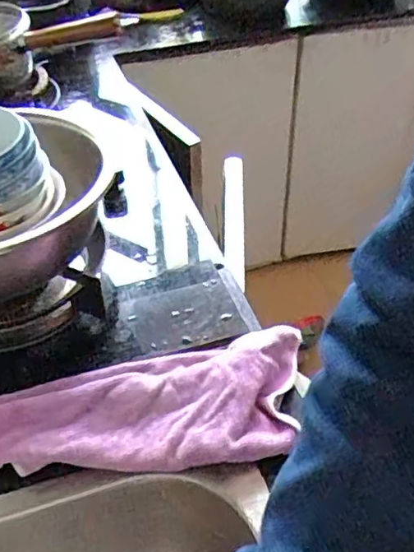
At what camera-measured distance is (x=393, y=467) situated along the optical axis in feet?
1.007

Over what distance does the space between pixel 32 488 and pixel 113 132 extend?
1.075 metres

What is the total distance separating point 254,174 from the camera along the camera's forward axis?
1.645 m

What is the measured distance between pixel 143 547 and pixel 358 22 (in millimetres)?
1319

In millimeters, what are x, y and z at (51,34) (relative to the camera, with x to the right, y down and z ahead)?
(-223, -344, 828)

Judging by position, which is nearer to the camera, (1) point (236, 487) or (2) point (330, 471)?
(2) point (330, 471)

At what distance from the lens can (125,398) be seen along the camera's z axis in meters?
0.549

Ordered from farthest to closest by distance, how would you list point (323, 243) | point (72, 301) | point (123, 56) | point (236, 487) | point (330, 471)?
point (323, 243), point (123, 56), point (72, 301), point (236, 487), point (330, 471)

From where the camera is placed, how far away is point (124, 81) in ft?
4.212

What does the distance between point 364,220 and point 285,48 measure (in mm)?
572

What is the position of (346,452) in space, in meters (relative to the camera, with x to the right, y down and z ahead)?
(0.074, 0.093, 0.311)

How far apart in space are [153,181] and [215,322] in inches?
45.30

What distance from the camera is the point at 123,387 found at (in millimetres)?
556

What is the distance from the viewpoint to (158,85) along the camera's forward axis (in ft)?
4.348

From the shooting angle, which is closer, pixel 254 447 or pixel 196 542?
pixel 254 447

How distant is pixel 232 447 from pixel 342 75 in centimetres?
120.7

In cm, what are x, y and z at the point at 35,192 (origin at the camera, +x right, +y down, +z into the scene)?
(-16.4, -8.0, 55.7)

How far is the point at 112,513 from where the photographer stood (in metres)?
0.530

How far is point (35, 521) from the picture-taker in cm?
49.9

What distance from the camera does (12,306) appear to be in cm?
64.6

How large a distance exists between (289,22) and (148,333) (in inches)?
42.59

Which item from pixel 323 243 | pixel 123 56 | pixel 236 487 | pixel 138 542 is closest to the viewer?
pixel 236 487

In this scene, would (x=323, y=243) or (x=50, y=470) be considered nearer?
(x=50, y=470)
